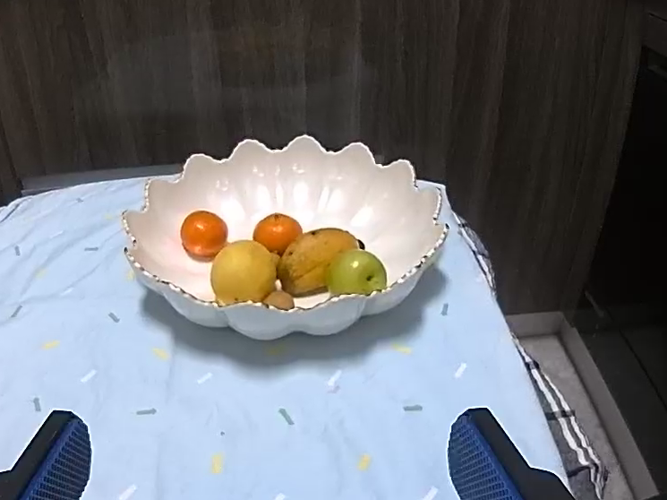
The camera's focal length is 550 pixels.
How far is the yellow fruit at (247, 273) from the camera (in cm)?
43.5
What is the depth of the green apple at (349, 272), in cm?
43.6
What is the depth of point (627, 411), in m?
0.77
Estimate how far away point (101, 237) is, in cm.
57.7
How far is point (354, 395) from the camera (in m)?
0.38
